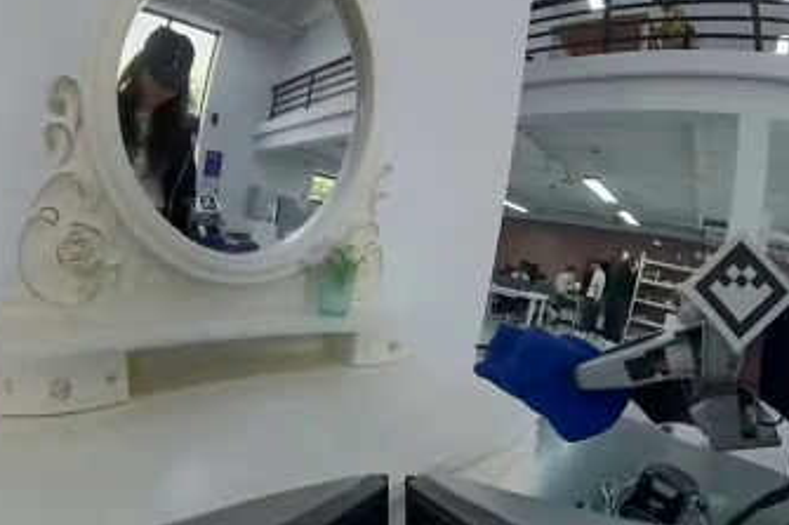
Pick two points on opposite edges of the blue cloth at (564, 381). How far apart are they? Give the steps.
Physical size ~ 14.1 cm
Edge pixels: (498, 332), (617, 421)
Size in the image = sqrt((617 - 498)**2 + (421 - 332)**2) = 149 px
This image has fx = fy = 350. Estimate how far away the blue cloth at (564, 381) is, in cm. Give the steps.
Depth = focal length * physical size / size in the image = 350 * 14.1 / 149 = 33.1 cm
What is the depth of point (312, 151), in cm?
66.0
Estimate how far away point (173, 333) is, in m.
0.419
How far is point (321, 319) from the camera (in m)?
0.641
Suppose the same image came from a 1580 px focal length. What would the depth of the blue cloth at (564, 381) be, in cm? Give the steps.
Depth = focal length * physical size / size in the image = 1580 * 14.1 / 149 = 149.5 cm
